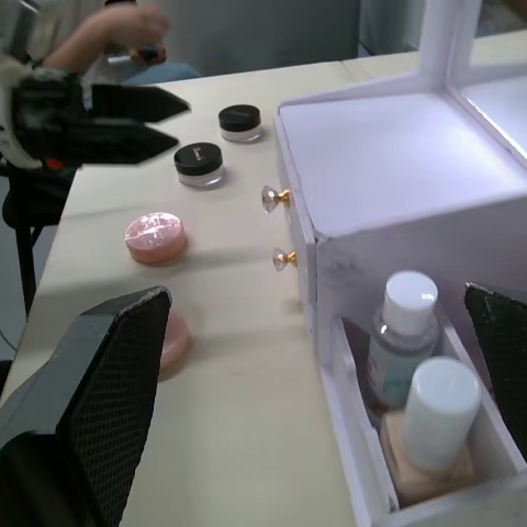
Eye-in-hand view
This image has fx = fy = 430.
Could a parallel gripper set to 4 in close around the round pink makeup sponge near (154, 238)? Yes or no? yes
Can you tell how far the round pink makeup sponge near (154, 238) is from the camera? about 15.5 in
